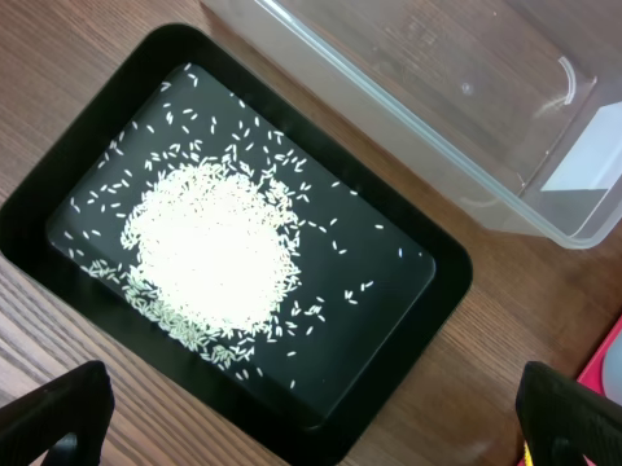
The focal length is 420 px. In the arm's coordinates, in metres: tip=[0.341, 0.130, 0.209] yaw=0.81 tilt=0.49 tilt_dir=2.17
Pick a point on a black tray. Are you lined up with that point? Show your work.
Black tray: pixel (307, 421)
Spot straight below the gripper: (283, 285)
Gap right in the picture ≈ 0.019 m
Gap up in the picture ≈ -0.102 m
Picture right, in the arm's axes = (cos(yaw), sin(yaw)) = (cos(0.81), sin(0.81)) = (0.689, 0.724)
Picture up, in the arm's axes = (-sin(yaw), cos(yaw)) = (-0.724, 0.689)
Move = gap right × picture right + gap up × picture up = 0.019 × (0.689, 0.724) + (-0.102) × (-0.724, 0.689) = (0.087, -0.057) m
Goal = tip + move = (0.341, 0.130) + (0.087, -0.057) = (0.428, 0.073) m
Length of the move = √(0.087² + (-0.057)²) = 0.104 m
Lined up (within 0.02 m)? 0.104 ≥ 0.02, so no
